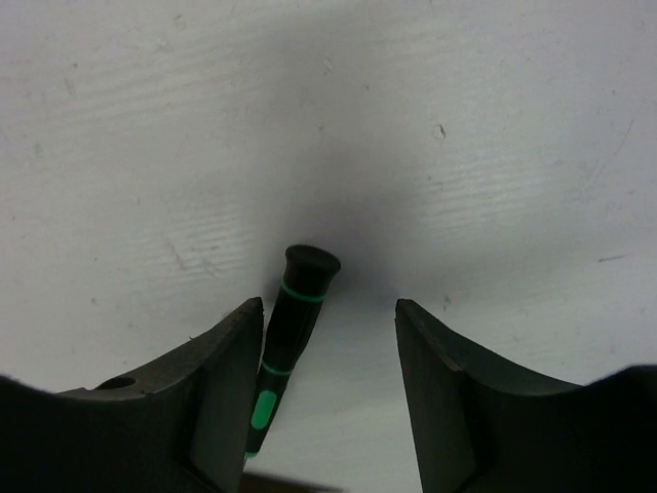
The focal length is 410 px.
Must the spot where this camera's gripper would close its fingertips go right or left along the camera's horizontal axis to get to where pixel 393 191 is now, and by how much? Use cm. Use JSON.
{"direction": "right", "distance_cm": 2.3}

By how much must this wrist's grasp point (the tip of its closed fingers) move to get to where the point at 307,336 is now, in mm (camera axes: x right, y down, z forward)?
(-8, 10, 4)

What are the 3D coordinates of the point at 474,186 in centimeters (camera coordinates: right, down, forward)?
(4.9, -2.2, 13.9)

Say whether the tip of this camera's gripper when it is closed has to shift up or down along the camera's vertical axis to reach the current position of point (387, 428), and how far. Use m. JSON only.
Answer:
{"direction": "down", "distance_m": 0.059}

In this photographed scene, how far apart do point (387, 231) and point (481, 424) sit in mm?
88

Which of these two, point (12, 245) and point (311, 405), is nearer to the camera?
point (12, 245)

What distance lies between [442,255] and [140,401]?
11.5cm

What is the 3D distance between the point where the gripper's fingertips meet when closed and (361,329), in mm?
21

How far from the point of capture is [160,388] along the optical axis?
0.239 ft

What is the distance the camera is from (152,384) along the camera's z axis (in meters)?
0.076

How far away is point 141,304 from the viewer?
159 millimetres

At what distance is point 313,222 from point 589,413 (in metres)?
0.111

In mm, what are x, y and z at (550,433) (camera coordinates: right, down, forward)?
(26, 22, 49)

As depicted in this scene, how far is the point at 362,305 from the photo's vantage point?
15.8 centimetres

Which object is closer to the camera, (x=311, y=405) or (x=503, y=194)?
(x=503, y=194)

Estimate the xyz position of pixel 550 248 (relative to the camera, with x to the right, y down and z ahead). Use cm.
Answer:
(8.0, 0.0, 14.8)

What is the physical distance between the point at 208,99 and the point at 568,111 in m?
0.116

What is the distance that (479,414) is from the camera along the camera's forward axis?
66 mm

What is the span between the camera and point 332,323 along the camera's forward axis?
16.1 cm

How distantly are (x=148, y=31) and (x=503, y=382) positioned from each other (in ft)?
0.441

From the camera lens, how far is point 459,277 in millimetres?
153

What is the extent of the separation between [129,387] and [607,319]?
171mm

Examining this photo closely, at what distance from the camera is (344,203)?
142 millimetres

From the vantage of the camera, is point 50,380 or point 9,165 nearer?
point 9,165

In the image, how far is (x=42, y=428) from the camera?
1.69 inches
